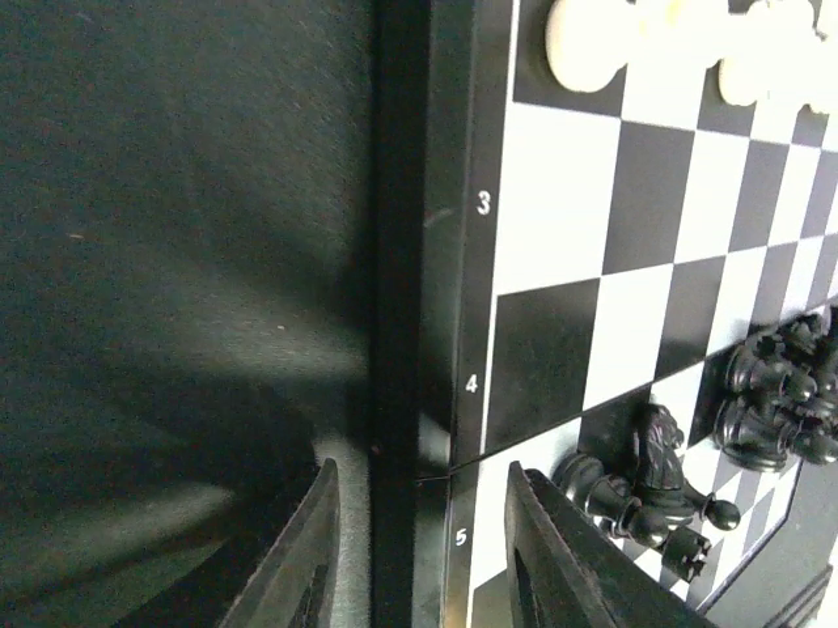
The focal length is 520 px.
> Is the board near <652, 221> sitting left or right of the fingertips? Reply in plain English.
With the gripper as reference, the board near <652, 221> sits to the right.
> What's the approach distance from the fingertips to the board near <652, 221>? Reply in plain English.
The fingertips would draw even with the board near <652, 221> after a forward move of 1.7 in.
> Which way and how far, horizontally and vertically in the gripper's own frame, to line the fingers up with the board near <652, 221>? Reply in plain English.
The sideways and vertical offset from the gripper's axis to the board near <652, 221> is 2.0 in to the right and 1.6 in up.
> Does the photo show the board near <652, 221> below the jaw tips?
No.
